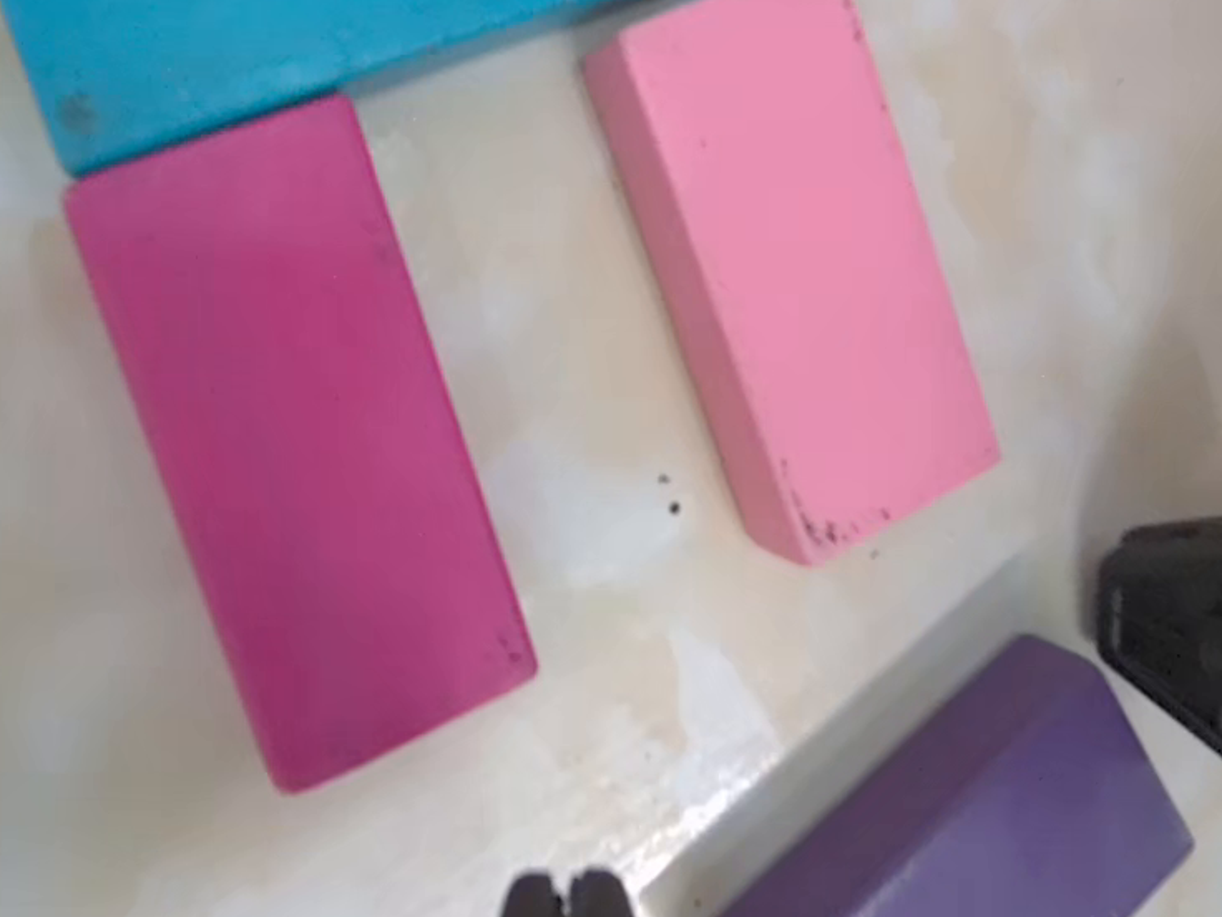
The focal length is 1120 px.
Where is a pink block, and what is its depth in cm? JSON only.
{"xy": [238, 240], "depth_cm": 10.8}
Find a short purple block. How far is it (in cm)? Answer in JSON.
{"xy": [968, 877], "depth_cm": 13.4}
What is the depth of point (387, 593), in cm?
11.3
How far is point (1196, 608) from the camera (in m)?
0.14
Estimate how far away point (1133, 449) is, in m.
0.16
